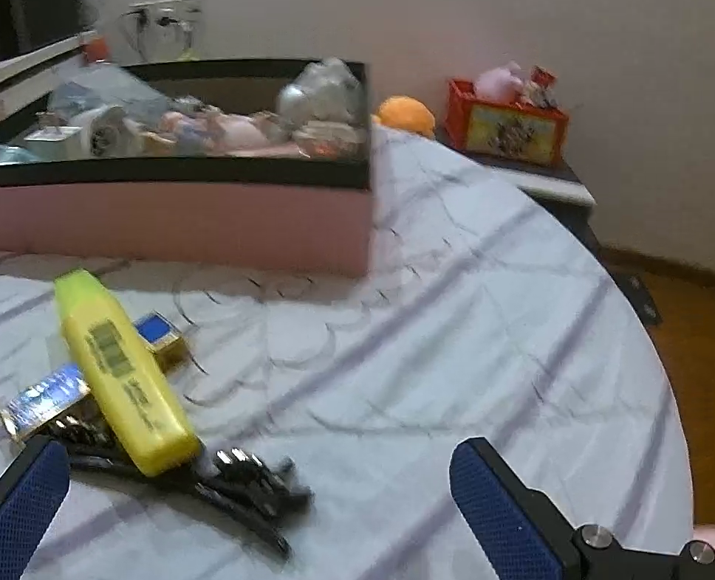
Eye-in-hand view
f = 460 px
Q: If I'm looking through this camera, how far away is the yellow highlighter at pixel 125,374? In centimeters, please.
A: approx. 12.9 cm
Q: If I'm looking through this camera, how far away is the blue-and-gold packet at pixel 44,401? In centimeters, please.
A: approx. 13.0 cm
Q: If I'm looking through this camera, how far away is the red box at pixel 507,123? In centimeters, please.
A: approx. 111.4 cm
Q: If I'm looking through this camera, how far away is the pink box at pixel 156,227? In centimeters, please.
A: approx. 20.5 cm
